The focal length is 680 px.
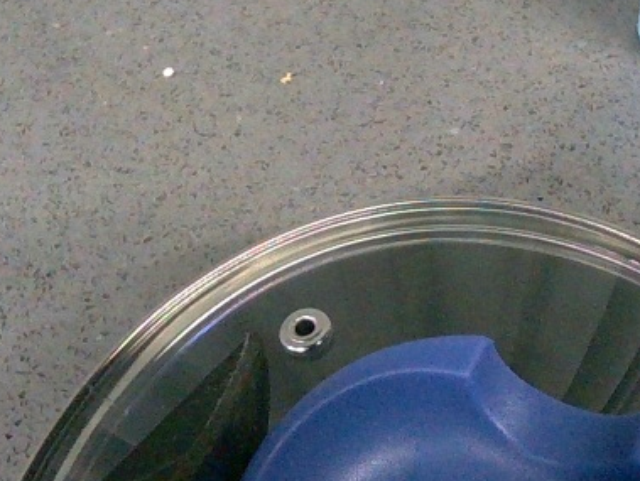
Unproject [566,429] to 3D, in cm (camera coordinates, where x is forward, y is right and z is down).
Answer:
(8.1, 3.1, 2.3)

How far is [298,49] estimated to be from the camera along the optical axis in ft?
1.076

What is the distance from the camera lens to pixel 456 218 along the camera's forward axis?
0.155 m

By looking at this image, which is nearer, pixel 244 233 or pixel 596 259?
pixel 596 259

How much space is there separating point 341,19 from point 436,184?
4.67 inches

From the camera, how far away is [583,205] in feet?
0.845

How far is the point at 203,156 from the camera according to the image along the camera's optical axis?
0.292 m

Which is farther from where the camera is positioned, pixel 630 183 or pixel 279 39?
pixel 279 39

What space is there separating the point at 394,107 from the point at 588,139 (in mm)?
86

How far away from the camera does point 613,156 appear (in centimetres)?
27.2

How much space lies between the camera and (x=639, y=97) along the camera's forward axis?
291 mm

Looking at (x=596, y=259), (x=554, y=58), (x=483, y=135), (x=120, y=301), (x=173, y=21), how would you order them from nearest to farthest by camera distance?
(x=596, y=259)
(x=120, y=301)
(x=483, y=135)
(x=554, y=58)
(x=173, y=21)

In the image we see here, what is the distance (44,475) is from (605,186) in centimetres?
22.2

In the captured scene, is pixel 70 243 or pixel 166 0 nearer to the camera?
pixel 70 243

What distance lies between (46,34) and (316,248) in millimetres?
264

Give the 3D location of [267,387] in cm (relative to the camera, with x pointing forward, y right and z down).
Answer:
(10.5, -0.8, 2.2)

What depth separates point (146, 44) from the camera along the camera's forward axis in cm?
34.0

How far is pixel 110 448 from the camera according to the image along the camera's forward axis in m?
0.134

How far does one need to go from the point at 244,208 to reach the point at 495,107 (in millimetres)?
120

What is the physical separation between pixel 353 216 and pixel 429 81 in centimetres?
16.9

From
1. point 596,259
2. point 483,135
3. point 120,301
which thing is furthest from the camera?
point 483,135

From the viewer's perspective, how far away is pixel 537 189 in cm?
26.4

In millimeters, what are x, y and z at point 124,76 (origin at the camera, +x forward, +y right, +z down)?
(327, -92, -78)
